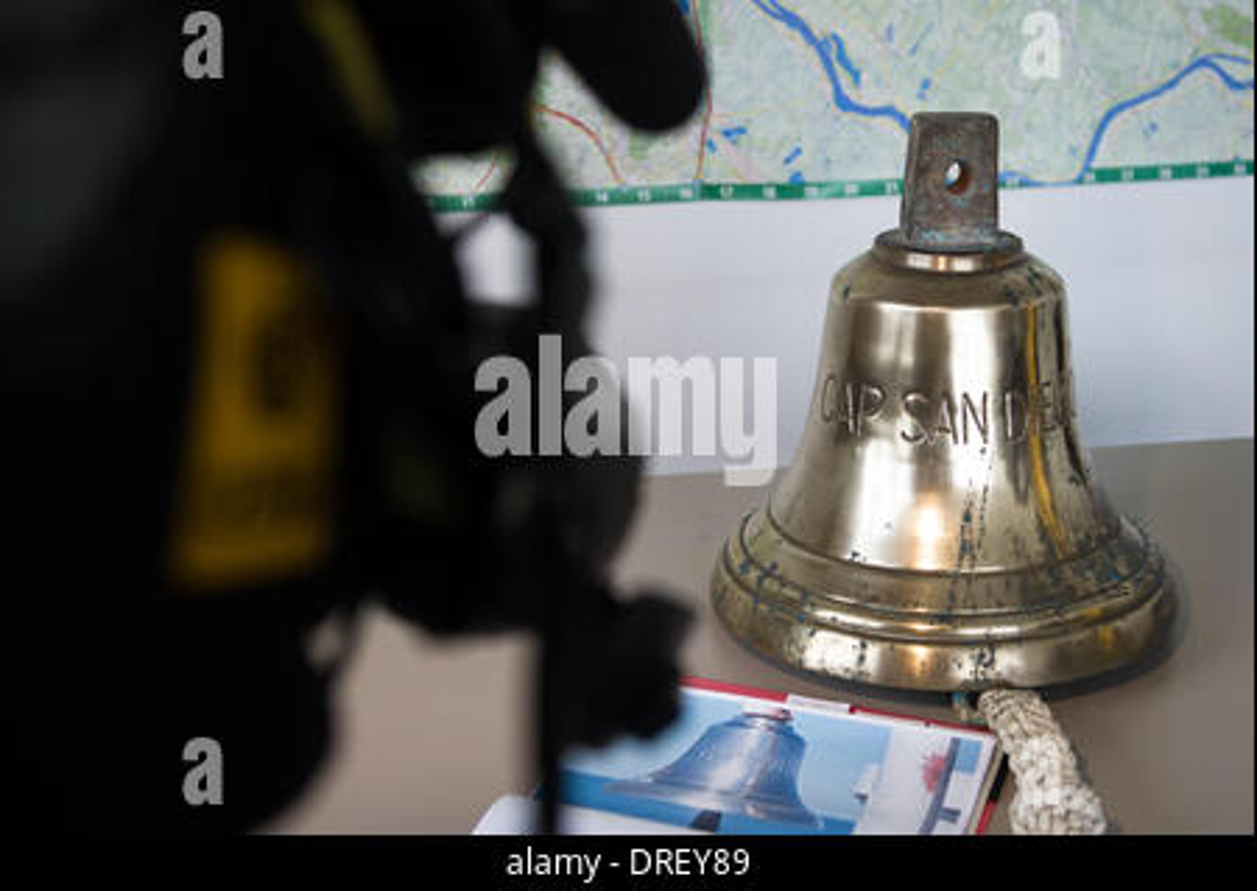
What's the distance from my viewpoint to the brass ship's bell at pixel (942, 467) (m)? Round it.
1.31 m
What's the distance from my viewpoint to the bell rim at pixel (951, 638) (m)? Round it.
1.28 m
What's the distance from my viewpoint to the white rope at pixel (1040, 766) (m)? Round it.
1.19 m
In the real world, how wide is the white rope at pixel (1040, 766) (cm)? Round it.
4 cm
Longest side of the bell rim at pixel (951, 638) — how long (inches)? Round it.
12 in
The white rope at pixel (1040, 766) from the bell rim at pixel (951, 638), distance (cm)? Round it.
12 cm
